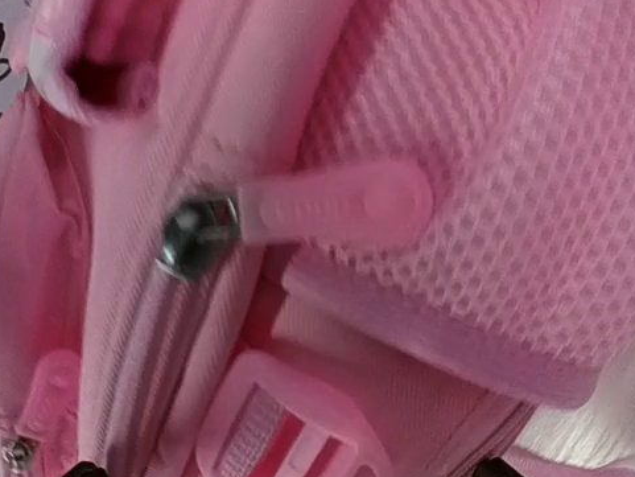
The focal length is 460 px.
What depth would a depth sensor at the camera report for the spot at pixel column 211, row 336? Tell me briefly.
Around 0.080 meters.
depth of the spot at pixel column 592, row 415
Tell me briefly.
0.115 meters or so.
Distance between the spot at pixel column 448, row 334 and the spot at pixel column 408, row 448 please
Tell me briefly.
Estimated: 0.026 meters.
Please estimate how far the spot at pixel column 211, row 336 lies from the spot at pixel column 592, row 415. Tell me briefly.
roughly 0.115 meters
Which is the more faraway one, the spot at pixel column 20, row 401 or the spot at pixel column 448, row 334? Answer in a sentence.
The farther one is the spot at pixel column 20, row 401.
